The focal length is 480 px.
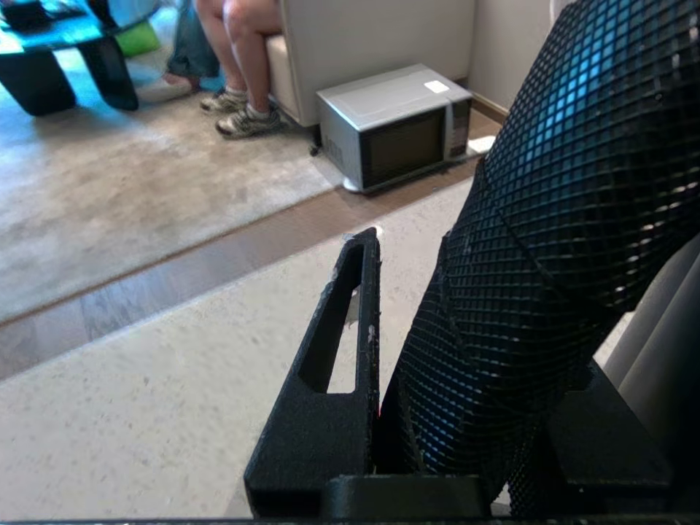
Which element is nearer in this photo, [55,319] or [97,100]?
[55,319]

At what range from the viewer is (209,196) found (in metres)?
1.809

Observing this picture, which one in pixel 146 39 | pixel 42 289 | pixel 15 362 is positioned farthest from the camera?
pixel 146 39

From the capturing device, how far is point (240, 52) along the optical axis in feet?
5.940

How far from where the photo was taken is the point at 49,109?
7.577ft

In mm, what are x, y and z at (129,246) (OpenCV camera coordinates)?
(-738, -54, 1639)

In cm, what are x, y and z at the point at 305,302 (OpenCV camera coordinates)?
(-2.8, 2.6, 30.2)

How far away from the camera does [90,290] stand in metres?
1.497

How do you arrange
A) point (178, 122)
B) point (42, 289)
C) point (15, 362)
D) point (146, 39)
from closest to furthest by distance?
point (15, 362), point (42, 289), point (178, 122), point (146, 39)

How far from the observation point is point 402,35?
179.9 cm

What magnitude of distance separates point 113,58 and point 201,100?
40.7 cm

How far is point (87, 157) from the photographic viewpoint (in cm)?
204.4

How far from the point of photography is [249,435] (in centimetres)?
24.1

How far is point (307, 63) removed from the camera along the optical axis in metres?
1.681

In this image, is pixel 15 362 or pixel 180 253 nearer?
pixel 15 362

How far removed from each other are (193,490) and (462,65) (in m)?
2.123

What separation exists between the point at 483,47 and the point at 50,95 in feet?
6.465

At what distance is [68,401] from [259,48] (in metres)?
1.775

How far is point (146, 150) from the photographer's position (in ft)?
6.780

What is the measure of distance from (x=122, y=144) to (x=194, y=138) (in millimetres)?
305

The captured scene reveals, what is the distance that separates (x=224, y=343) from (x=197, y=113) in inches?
87.08

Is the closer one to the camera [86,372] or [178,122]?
[86,372]

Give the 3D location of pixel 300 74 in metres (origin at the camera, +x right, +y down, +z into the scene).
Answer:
(-0.171, -0.668, 1.696)
